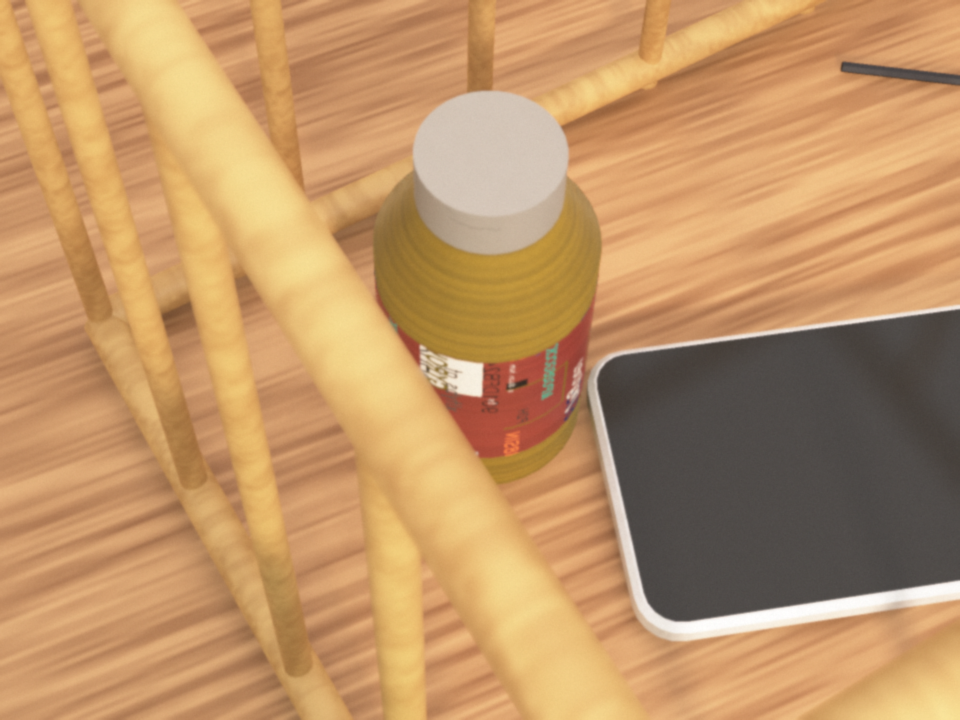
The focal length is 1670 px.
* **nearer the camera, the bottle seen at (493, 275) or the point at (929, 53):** the bottle seen at (493, 275)
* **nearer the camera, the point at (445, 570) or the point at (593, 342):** the point at (445, 570)
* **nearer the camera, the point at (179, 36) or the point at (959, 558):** the point at (179, 36)
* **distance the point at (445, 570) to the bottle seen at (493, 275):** 0.180 meters
